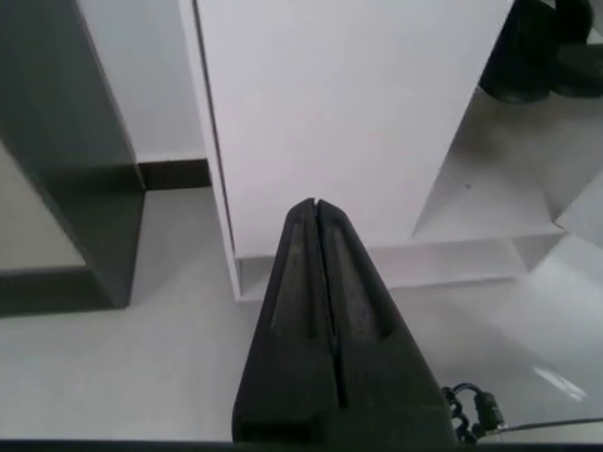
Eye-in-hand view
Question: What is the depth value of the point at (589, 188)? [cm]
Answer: 57.4 cm.

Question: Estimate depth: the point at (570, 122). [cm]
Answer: 60.5 cm.

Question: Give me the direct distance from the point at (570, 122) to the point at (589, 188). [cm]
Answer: 10.3 cm.

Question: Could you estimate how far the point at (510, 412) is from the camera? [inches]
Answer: 24.2 in.

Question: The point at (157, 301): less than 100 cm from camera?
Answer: Yes.

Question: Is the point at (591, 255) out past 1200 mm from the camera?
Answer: No.

